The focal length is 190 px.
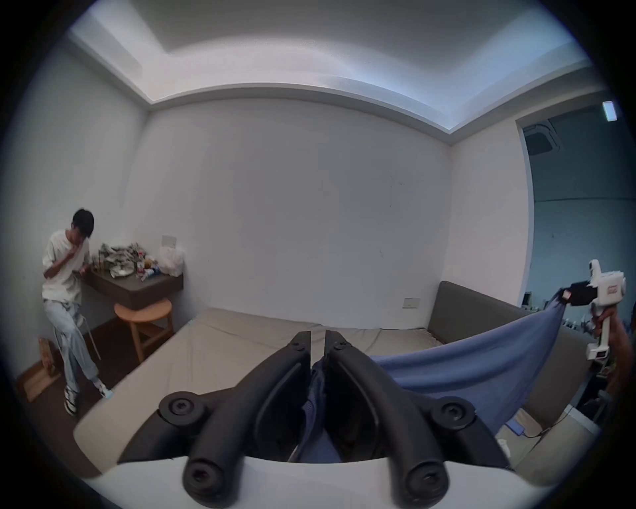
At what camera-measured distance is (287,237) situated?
1385 millimetres

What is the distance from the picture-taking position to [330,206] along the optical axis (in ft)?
4.54

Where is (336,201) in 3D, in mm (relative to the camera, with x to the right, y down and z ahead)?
(133, -405, 1384)

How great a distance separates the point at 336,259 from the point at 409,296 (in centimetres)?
73.9

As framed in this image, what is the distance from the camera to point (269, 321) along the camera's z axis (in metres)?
1.37

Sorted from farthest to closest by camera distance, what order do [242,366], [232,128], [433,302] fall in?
[433,302] > [232,128] > [242,366]

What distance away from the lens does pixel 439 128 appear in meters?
1.23

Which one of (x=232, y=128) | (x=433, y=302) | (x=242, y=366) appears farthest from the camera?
(x=433, y=302)

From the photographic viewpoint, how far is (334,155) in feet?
4.42

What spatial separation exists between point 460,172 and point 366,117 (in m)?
1.01

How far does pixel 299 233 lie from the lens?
1388 mm

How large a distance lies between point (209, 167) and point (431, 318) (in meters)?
2.36

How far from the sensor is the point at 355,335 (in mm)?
1365

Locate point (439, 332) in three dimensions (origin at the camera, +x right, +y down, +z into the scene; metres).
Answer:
(1.055, 0.679, 1.333)

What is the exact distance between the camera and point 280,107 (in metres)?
1.27

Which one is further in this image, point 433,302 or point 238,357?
point 433,302

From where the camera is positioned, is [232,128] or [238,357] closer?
[238,357]

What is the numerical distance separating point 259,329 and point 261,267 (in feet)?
1.52

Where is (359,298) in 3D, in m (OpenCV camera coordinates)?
(0.328, 0.350, 1.471)

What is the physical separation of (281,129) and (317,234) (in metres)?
0.92

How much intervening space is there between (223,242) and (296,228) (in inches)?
23.18

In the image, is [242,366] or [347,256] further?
[347,256]

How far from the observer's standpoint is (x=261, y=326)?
50.14 inches
